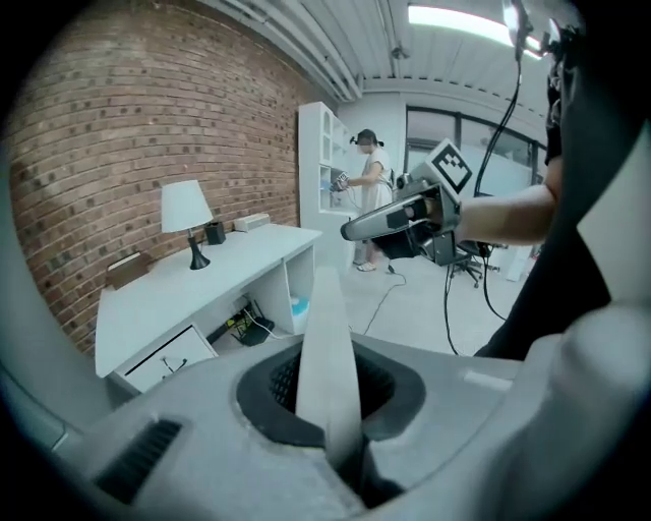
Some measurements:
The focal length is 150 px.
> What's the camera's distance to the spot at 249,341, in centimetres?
About 99.1 centimetres.
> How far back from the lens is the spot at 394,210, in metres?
About 0.160 metres.
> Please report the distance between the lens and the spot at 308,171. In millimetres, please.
About 1505 millimetres.
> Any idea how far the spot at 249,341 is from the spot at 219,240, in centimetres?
About 75.4 centimetres.
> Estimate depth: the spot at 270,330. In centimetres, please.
About 112.9 centimetres.
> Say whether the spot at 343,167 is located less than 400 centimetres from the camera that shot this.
Yes.
